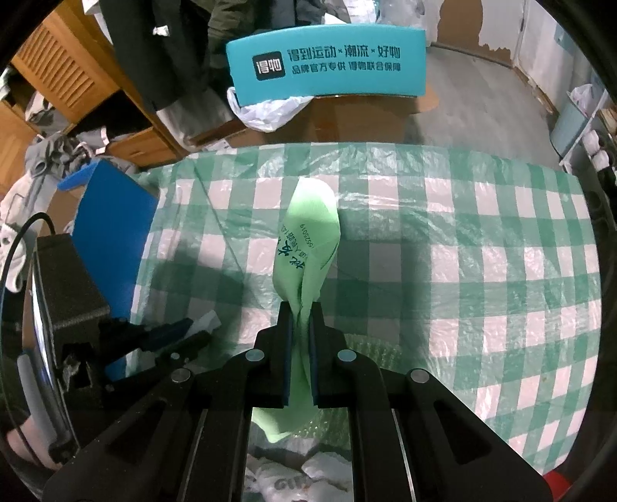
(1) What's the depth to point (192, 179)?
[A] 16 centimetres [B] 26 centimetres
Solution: [B]
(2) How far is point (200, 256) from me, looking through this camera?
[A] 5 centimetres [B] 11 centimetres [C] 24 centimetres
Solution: [C]
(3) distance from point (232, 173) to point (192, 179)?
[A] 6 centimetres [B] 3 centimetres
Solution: [A]
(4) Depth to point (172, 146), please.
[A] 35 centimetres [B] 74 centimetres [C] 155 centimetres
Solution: [B]
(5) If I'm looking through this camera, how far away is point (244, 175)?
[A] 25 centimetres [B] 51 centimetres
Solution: [A]
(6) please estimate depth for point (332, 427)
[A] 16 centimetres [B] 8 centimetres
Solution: [A]
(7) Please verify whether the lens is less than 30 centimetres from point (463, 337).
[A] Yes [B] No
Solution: [A]
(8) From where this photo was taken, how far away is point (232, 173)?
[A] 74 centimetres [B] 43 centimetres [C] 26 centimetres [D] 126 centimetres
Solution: [C]
